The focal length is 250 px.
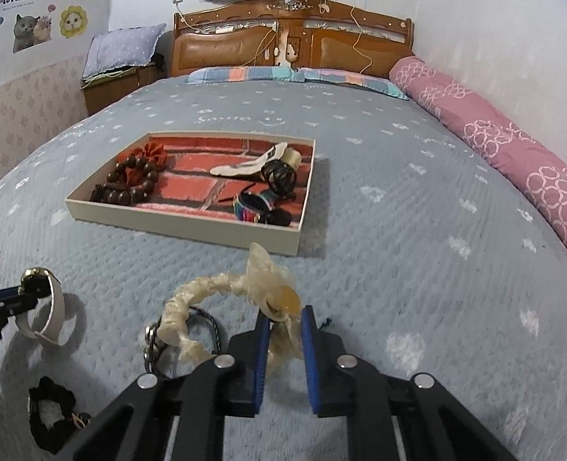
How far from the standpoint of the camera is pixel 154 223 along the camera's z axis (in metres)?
0.248

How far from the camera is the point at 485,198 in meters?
0.372

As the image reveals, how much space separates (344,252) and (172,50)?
6.663 ft

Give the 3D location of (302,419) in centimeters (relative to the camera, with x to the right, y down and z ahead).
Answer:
(1.3, 12.2, 13.2)

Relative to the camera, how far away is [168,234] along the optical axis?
25.7 cm

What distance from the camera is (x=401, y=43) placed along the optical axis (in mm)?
1358

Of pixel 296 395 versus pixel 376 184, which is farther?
pixel 376 184

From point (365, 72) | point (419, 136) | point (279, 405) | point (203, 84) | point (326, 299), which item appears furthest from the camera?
point (365, 72)

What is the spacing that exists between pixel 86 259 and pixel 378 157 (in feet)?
1.620

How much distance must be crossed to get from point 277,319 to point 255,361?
0.045m

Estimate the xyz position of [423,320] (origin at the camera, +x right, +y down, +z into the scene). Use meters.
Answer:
(0.124, 0.077, 0.190)

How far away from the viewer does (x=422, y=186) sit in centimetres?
37.5

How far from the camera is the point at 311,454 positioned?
0.365 ft

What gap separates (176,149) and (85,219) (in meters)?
0.222

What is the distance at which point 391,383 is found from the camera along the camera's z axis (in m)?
0.064

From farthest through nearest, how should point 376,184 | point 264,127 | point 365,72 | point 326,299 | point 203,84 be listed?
point 365,72
point 203,84
point 264,127
point 376,184
point 326,299

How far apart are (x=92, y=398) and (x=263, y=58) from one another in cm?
186.0

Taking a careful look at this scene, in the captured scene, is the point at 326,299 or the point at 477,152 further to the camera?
the point at 477,152

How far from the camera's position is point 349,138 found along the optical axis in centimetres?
51.8

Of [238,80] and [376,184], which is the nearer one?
[376,184]

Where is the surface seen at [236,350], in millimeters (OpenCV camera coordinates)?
(-17, 42, 81)

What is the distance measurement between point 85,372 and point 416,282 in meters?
0.311

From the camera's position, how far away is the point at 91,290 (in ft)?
0.639
